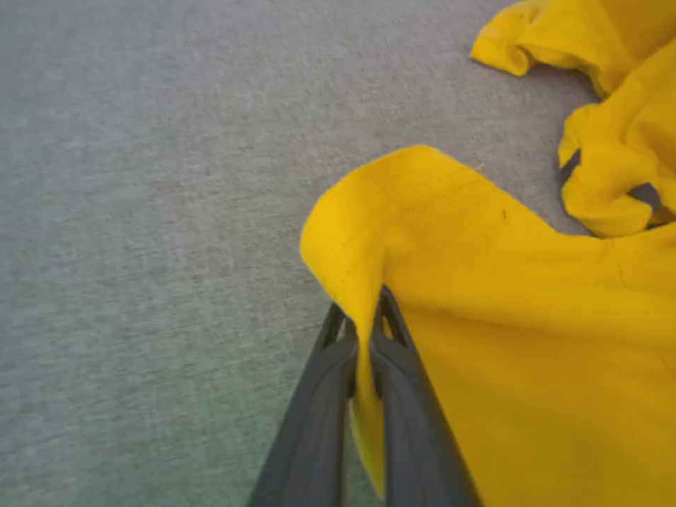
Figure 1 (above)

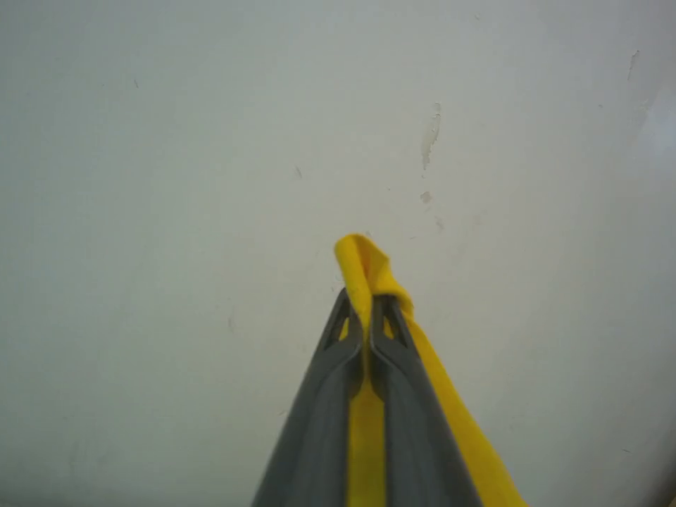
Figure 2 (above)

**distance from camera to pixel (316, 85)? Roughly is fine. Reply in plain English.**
From the lens, pixel (316, 85) is about 17 inches away.

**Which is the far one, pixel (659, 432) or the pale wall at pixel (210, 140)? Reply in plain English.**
Looking at pixel (659, 432) and the pale wall at pixel (210, 140), the one further back is pixel (659, 432).

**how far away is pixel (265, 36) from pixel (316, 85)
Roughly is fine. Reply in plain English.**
The distance of pixel (316, 85) from pixel (265, 36) is about 3 inches.

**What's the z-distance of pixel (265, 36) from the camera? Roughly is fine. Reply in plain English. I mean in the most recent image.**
Pixel (265, 36) has a depth from the camera of 16 inches.

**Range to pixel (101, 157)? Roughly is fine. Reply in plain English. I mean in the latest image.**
In camera coordinates, pixel (101, 157) has a depth of 16 inches.

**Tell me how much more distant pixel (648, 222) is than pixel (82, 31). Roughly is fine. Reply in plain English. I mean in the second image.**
The difference in camera distance, pixel (648, 222) minus pixel (82, 31), is 8 inches.

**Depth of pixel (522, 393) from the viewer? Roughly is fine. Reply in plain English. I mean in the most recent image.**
Along the camera's viewing axis, pixel (522, 393) is 24 inches out.

